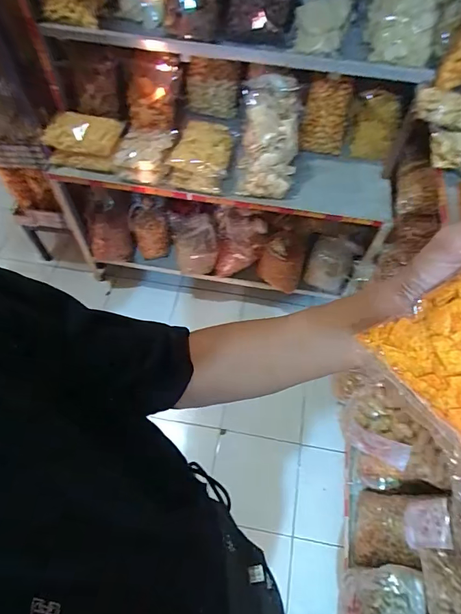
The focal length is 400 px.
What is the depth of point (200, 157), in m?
1.146
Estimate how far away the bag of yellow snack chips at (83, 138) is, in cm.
121.6
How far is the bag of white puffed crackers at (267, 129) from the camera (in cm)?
117.0
